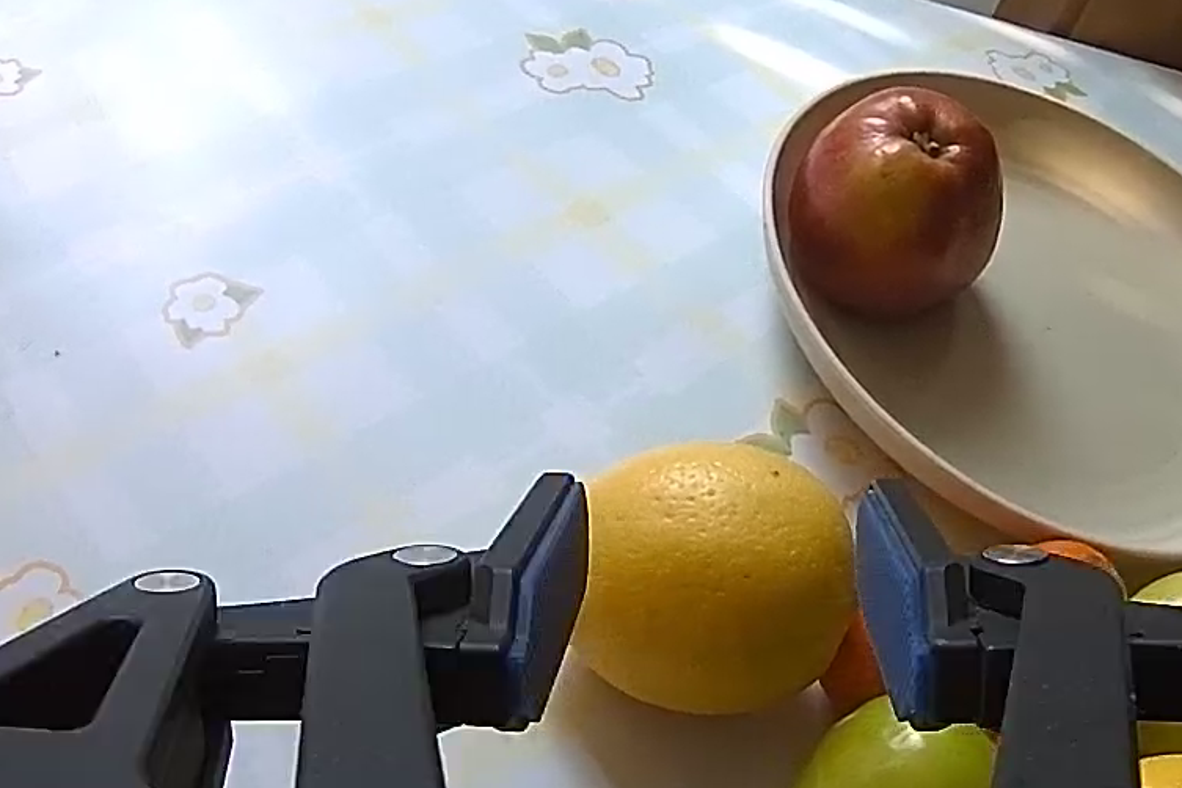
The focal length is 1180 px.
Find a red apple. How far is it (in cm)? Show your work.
Position in the image: (898, 179)
Opposite edges: (894, 87), (894, 316)
Size in pixels = 316 - 87 = 229 px
Real size ≈ 6.3 cm
Distance = focal length · real size / size in pixels = 1180 · 6.3 / 229 = 32.5 cm
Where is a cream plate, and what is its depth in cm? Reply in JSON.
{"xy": [1126, 385], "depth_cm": 34.9}
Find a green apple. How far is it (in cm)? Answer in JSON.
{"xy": [873, 768], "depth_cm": 19.7}
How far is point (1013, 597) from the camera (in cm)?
10.4
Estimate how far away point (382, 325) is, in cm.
28.8
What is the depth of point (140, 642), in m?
0.082
